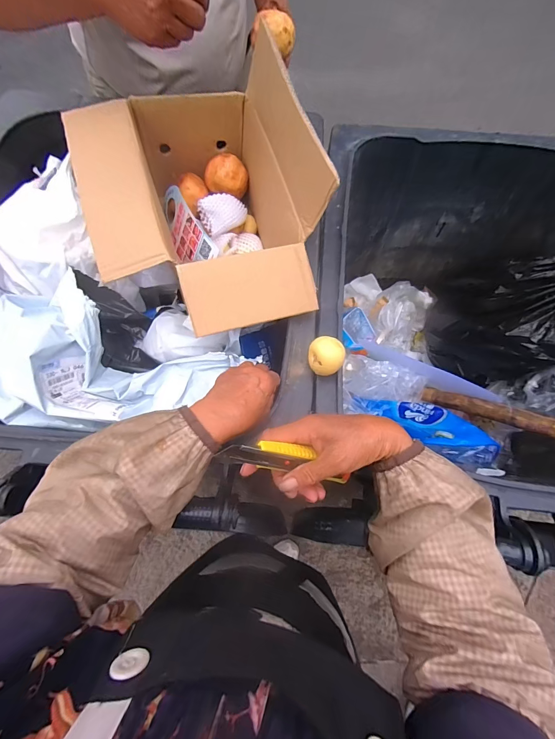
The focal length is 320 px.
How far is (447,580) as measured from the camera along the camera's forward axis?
0.277m

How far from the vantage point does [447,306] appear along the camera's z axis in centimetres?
73.8

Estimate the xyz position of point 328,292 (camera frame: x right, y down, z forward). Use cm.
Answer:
(7.5, -11.3, 46.9)

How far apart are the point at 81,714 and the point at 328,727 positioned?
0.147 meters

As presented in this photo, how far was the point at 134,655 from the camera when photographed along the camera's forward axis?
0.216m

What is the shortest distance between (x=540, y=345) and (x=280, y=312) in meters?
0.491

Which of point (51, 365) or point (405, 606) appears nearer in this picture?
point (405, 606)

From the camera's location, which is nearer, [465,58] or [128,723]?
[128,723]

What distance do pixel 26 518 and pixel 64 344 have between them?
0.734 feet

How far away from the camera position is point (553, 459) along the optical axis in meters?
0.642

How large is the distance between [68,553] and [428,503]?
302mm

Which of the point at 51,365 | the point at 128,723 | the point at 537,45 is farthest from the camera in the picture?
the point at 537,45

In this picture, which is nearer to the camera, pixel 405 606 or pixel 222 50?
pixel 405 606

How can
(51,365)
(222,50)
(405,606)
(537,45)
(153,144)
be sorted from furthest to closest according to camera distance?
(537,45) → (222,50) → (153,144) → (51,365) → (405,606)

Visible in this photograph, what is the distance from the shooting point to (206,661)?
221 millimetres

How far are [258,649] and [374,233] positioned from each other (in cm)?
76.1

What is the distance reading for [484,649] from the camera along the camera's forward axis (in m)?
0.249

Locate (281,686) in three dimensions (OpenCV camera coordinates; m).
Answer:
(0.003, 0.218, 0.222)

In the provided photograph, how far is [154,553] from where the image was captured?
1.144m

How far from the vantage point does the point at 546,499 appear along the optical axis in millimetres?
376

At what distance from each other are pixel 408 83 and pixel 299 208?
99.12 inches

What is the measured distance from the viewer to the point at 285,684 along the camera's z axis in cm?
22.4

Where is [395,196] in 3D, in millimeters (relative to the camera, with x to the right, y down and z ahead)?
(239, -352, 654)
